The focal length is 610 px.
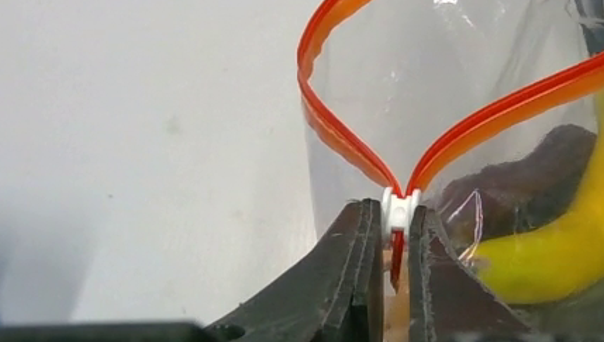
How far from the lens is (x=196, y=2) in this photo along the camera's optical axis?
617 mm

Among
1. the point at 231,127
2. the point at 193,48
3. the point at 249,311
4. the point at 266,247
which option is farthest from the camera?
the point at 193,48

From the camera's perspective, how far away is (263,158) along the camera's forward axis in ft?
1.586

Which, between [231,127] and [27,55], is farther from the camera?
[27,55]

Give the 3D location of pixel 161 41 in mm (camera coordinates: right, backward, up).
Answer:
(-125, -586, 119)

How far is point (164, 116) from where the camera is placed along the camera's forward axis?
527 mm

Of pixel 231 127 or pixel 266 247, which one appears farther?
pixel 231 127

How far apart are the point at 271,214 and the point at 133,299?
10.4 cm

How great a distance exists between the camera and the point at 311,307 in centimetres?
8.6

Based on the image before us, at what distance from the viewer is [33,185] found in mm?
499

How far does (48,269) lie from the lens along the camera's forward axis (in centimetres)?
45.1

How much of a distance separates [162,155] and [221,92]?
76mm

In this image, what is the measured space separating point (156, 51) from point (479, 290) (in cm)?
52.7

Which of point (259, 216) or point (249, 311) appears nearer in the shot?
point (249, 311)

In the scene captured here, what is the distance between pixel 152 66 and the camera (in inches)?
22.24

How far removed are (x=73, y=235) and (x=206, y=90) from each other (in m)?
0.155

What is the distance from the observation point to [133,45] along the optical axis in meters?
0.587

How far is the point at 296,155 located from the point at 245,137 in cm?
4.6

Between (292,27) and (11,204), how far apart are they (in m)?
0.268

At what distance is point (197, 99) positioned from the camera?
53.2 cm

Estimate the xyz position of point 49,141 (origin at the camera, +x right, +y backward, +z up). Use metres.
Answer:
(-0.194, -0.525, 0.024)

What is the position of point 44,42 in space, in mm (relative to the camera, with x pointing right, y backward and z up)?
(-230, -605, 118)

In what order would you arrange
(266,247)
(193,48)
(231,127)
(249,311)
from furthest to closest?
(193,48), (231,127), (266,247), (249,311)
